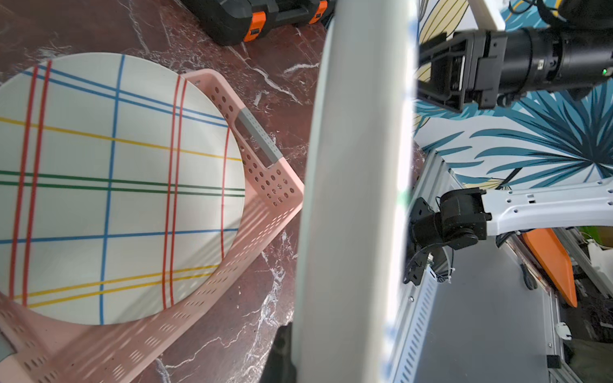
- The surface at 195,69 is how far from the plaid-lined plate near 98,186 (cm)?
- roughly 25.6 cm
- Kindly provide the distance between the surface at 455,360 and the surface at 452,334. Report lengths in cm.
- roughly 4.1 cm
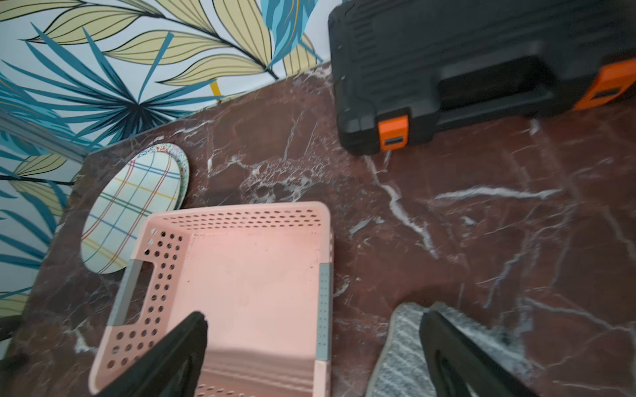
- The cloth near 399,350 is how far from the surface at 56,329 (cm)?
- roughly 63.4 cm
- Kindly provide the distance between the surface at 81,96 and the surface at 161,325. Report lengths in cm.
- roughly 55.5 cm
